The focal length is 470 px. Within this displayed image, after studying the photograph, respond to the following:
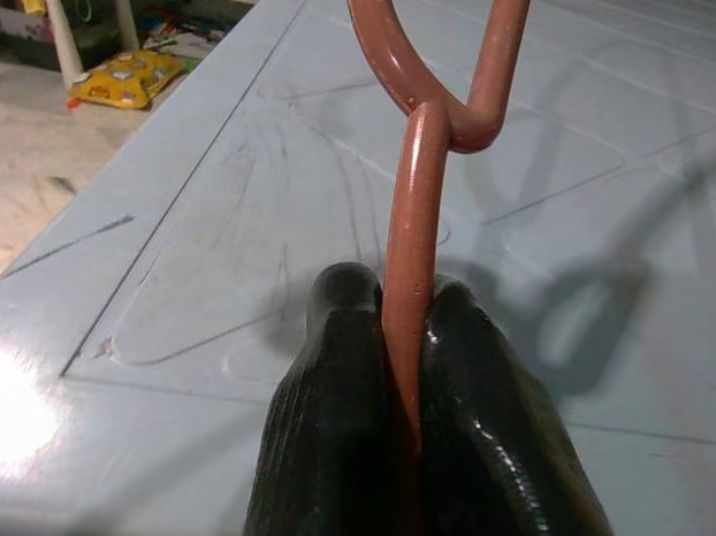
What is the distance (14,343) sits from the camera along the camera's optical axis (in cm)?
11.4

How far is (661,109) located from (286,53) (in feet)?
0.78

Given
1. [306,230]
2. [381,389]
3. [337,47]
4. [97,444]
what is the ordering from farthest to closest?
[337,47]
[306,230]
[97,444]
[381,389]

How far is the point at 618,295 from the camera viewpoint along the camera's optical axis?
6.09 inches

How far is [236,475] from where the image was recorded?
0.10 meters

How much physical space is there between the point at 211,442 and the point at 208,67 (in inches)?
8.35

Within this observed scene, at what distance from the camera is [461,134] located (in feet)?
0.31

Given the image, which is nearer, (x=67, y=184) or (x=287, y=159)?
(x=287, y=159)

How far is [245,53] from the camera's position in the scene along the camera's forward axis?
0.889 ft

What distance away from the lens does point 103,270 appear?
0.13 meters

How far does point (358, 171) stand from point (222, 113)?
0.07m

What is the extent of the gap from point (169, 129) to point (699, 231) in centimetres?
22.4

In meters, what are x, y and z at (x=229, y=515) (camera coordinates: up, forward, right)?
(-0.048, 0.091, -0.025)

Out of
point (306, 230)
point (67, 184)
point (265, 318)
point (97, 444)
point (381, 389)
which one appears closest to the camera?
point (381, 389)

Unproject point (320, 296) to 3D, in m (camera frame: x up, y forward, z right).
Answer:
(-0.006, 0.092, -0.007)

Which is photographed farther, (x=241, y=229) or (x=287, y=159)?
(x=287, y=159)

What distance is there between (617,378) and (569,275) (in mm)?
41

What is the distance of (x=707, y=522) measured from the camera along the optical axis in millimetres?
103

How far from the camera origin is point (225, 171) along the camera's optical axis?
0.586 ft

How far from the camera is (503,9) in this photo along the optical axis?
10.5 cm

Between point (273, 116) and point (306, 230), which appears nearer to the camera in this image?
point (306, 230)

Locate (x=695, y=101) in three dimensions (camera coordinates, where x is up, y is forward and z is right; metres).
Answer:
(0.112, 0.311, 0.228)

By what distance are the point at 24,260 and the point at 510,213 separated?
0.16 m
